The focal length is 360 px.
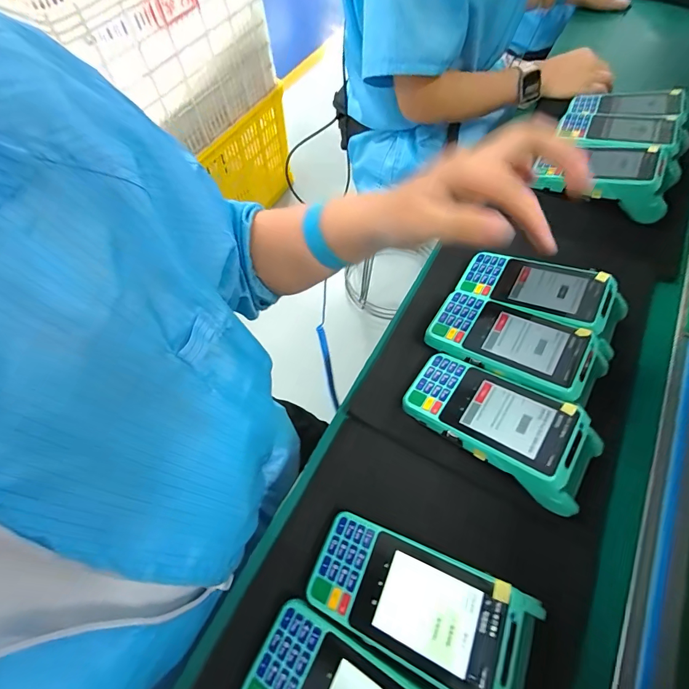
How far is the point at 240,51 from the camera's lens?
108.3 cm

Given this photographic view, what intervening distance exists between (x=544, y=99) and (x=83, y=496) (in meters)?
0.74

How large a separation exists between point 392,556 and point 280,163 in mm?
1604

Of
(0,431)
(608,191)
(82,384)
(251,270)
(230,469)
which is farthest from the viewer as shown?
(608,191)

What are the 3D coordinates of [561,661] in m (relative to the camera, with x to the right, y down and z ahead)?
(0.187, 0.273, 0.314)

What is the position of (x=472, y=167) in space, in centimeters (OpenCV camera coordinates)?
(7.9, -11.0, 22.5)

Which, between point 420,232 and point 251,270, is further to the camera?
point 251,270

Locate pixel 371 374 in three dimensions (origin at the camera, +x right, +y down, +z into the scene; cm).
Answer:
(3.0, 3.3, 39.2)

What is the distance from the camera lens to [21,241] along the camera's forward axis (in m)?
0.15

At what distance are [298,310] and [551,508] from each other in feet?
3.03

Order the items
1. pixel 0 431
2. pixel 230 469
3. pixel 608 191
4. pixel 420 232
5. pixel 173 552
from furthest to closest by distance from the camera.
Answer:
pixel 608 191
pixel 420 232
pixel 230 469
pixel 173 552
pixel 0 431

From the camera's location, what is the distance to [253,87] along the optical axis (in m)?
1.16

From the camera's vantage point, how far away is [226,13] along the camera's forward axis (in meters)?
1.03

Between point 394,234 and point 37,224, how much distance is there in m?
0.21

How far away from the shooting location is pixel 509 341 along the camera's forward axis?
0.36 metres

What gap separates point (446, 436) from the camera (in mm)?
342

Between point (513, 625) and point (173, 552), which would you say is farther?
point (513, 625)

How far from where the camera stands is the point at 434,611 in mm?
261

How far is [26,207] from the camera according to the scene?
0.15 metres

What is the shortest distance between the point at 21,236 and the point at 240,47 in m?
1.26

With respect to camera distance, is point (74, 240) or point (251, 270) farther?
point (251, 270)

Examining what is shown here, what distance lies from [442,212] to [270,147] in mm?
1481

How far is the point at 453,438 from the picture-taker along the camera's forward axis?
1.111 feet
